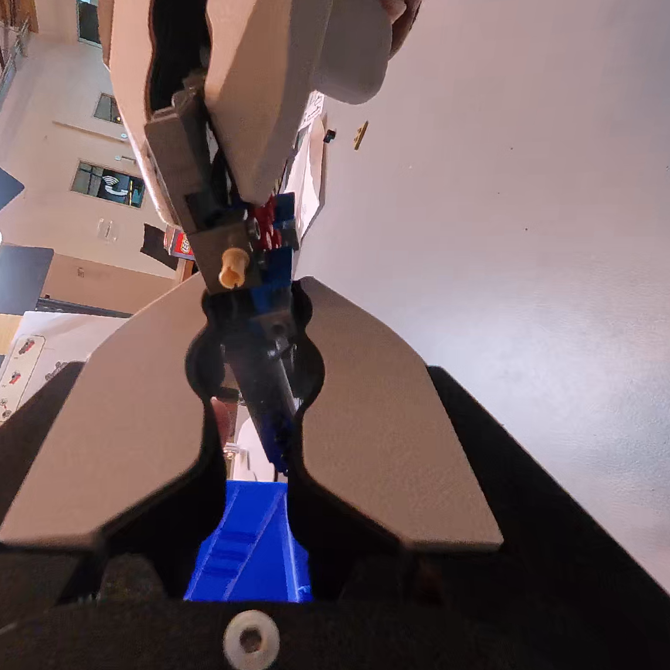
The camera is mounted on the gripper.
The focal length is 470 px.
real distance the surface at x=330, y=155 to the white worktop at x=611, y=302 (metres) = 0.388
the surface at x=330, y=155 or the surface at x=49, y=390 farther away = surface at x=330, y=155
depth at the white worktop at x=611, y=302 (metres) = 0.182
depth diff the surface at x=165, y=253 - the surface at x=166, y=631 (metres) = 2.845
distance from camera to the surface at x=480, y=125 (metres) = 0.270
